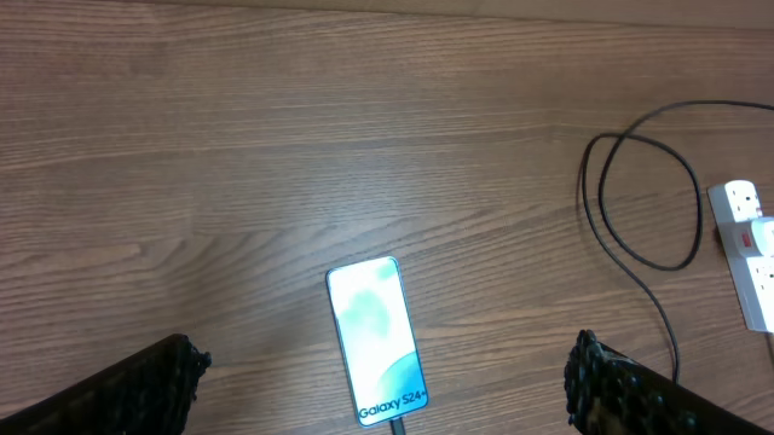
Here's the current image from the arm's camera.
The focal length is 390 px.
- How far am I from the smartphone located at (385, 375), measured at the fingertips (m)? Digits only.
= 0.325
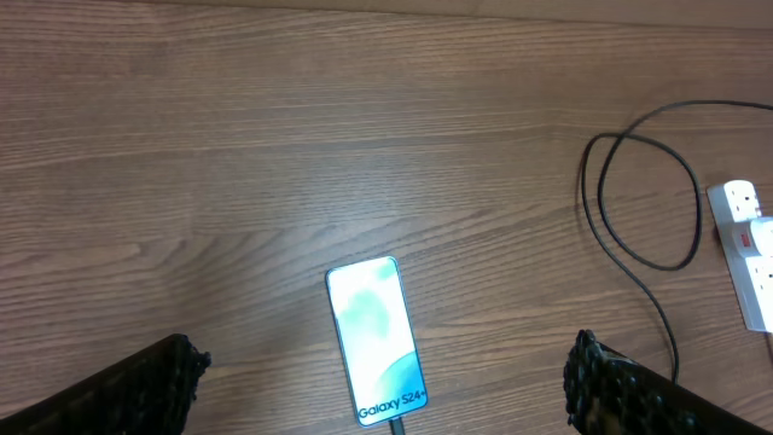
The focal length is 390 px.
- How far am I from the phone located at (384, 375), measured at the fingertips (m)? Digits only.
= 0.325
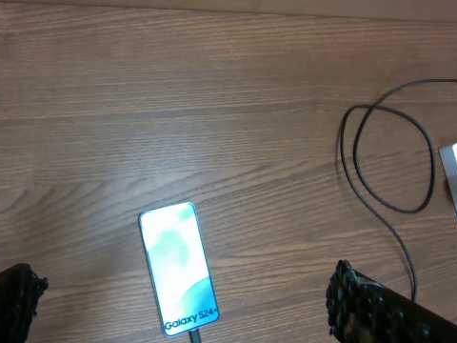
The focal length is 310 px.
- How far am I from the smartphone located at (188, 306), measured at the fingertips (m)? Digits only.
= 0.329
